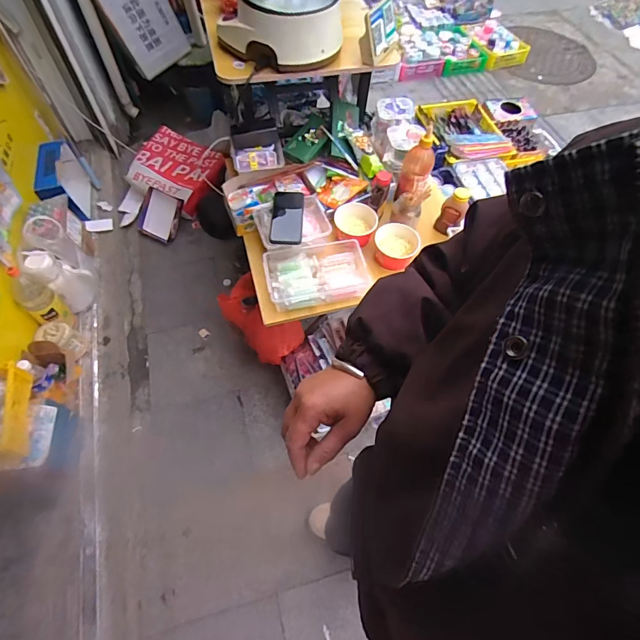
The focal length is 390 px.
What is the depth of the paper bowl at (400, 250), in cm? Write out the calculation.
Opposite edges: (397, 222), (397, 271)
True span ~ 12.6 cm
Span in pixels = 271 - 222 = 49 px
Depth = focal length * true span / span in pixels = 390 * 12.6 / 49 = 100.3 cm
